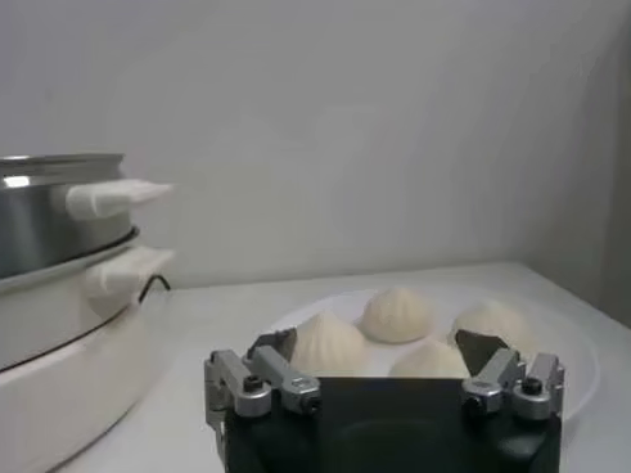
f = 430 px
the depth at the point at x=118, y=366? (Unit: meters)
0.358 meters
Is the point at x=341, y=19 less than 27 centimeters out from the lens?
No
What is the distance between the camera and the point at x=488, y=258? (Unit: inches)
28.5 inches
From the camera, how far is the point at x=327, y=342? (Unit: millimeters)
370 millimeters
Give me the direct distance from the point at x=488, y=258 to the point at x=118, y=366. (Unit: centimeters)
59.3 centimeters
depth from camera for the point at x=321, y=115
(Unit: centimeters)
66.3 centimeters
